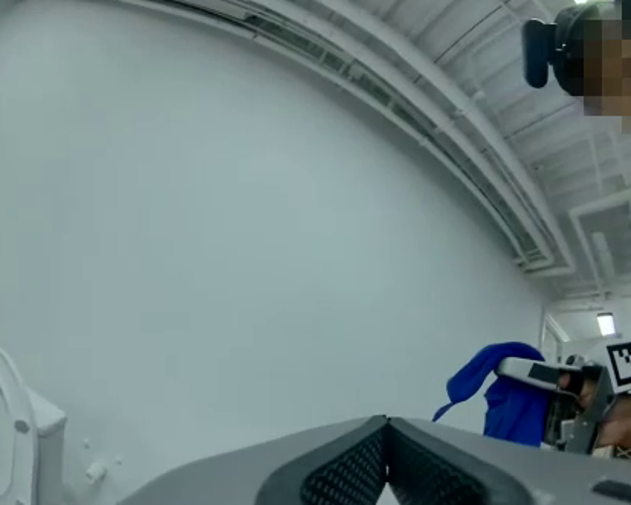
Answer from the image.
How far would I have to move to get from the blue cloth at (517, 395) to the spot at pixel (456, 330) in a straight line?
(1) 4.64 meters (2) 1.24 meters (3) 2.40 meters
2
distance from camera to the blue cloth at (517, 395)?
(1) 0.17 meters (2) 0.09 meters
1
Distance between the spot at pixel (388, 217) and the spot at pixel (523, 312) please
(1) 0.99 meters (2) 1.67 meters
2
